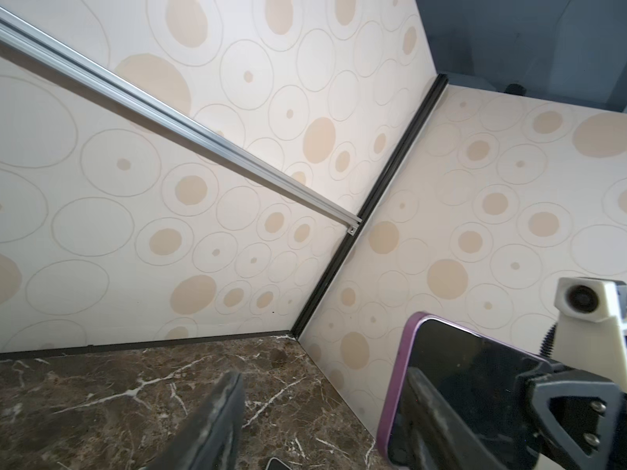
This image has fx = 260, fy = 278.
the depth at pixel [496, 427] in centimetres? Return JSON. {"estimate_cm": 16.3}
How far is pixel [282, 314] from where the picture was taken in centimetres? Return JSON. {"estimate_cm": 89.6}
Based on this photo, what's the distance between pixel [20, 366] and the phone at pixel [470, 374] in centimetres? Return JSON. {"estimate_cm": 60.4}
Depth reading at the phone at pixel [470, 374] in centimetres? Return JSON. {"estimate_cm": 14.6}
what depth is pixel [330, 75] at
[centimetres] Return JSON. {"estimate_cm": 58.0}
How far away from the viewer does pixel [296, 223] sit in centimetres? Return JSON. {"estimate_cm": 73.6}
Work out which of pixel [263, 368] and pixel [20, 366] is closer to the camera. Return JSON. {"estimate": "pixel [20, 366]"}
